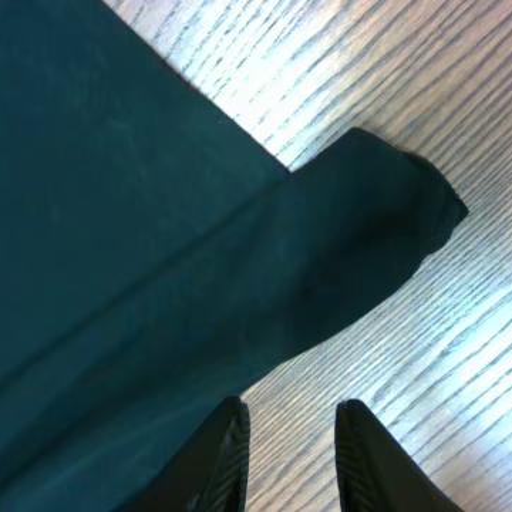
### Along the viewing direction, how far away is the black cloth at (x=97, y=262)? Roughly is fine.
25 centimeters

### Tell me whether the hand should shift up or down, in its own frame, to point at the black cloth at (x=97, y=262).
down

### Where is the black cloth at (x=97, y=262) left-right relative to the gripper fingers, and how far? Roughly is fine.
left: 11 centimeters

